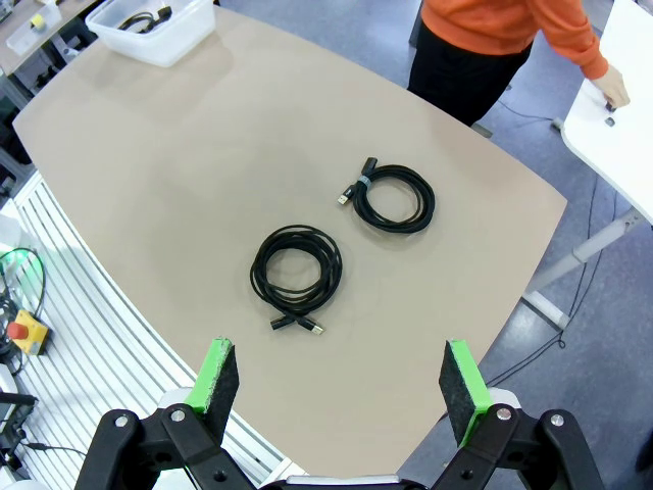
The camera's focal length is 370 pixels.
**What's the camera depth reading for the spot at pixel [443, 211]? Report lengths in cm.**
Depth: 55 centimeters.

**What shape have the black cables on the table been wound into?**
They have been wound into round loops.

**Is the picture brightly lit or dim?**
Brightly lit

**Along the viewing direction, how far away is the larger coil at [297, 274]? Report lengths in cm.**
About 53 centimeters from the camera.

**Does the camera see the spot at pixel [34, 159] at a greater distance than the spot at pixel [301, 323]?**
Yes.

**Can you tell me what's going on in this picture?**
Two coiled black cables lie on a beige tabletop in front of a gripper with green-tipped fingers, while a person in an orange top stands nearby.

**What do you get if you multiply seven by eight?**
Fifty-six

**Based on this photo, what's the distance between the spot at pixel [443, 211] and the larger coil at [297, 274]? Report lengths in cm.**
Around 24 centimeters.

